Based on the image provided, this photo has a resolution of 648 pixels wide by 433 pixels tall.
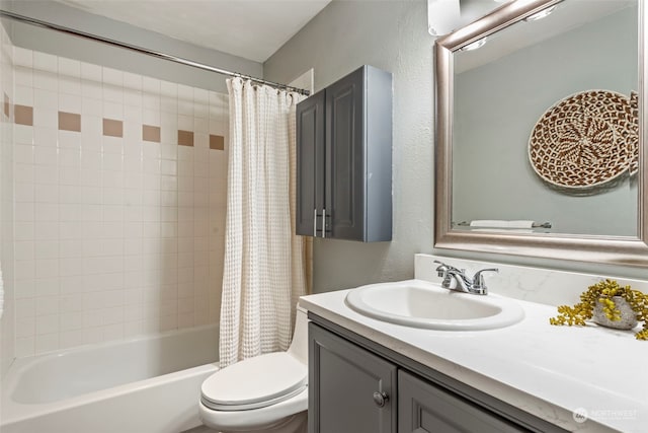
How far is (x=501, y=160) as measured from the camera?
3.84 feet

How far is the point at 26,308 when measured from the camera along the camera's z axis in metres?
1.95

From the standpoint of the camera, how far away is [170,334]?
2350mm

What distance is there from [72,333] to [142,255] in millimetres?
591

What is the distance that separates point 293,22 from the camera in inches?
86.4

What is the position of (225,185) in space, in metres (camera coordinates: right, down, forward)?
(-0.76, -0.24, 2.61)

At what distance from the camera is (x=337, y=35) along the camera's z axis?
1.94 metres

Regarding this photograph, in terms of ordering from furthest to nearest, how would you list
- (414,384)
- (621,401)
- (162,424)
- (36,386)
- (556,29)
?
1. (36,386)
2. (162,424)
3. (556,29)
4. (414,384)
5. (621,401)

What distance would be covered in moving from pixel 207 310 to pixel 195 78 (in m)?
1.73

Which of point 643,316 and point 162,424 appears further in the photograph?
point 162,424

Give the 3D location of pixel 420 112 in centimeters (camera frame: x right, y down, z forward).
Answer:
(41, -44, 143)

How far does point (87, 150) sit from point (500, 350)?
2.43 m

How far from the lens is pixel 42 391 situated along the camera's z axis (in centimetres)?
187

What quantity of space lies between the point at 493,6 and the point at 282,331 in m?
1.83

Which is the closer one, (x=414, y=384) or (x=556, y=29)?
(x=414, y=384)

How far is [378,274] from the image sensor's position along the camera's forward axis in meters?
1.67

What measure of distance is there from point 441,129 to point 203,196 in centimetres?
181

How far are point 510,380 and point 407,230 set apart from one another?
0.97 meters

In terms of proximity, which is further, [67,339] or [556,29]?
[67,339]

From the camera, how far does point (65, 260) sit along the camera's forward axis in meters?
2.04

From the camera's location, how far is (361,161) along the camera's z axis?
1449 mm

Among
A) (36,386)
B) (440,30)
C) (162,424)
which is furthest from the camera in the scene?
(36,386)

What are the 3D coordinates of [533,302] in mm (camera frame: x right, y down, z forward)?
(641, 264, 1032)
